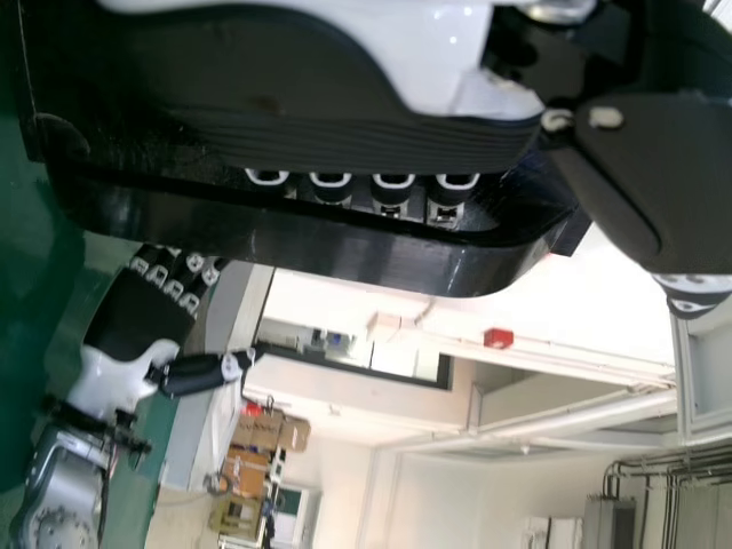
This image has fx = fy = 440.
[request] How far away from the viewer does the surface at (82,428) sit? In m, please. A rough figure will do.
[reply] 0.20 metres
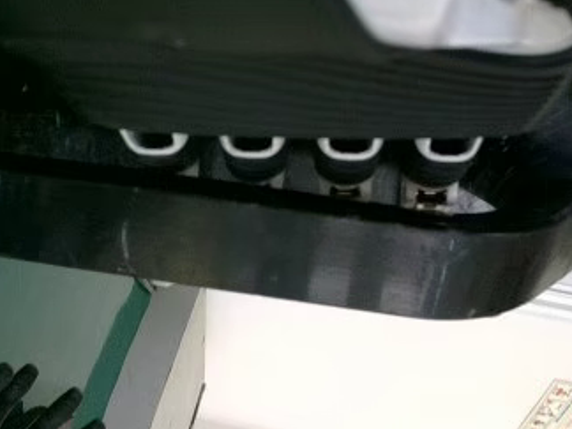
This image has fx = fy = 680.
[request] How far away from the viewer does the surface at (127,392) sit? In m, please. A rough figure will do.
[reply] 0.73 metres
